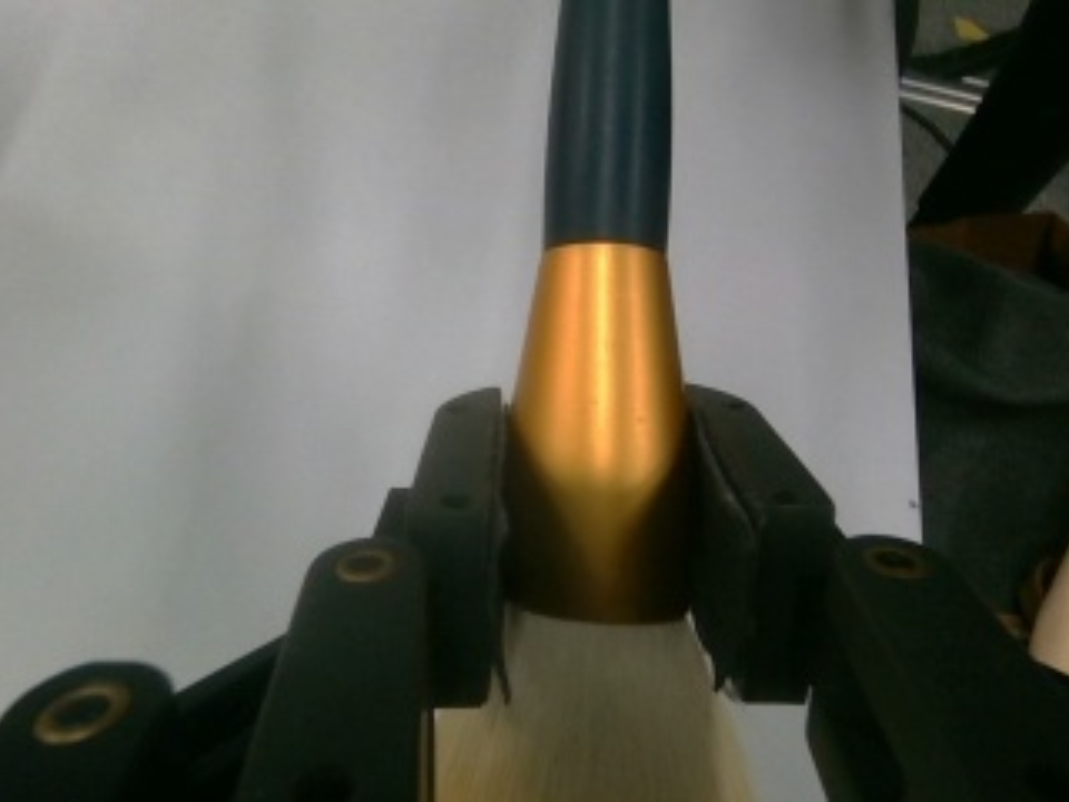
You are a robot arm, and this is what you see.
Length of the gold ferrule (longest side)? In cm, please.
It measures roughly 3.9 cm.

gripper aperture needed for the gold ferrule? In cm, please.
Best guess: 1.9 cm.

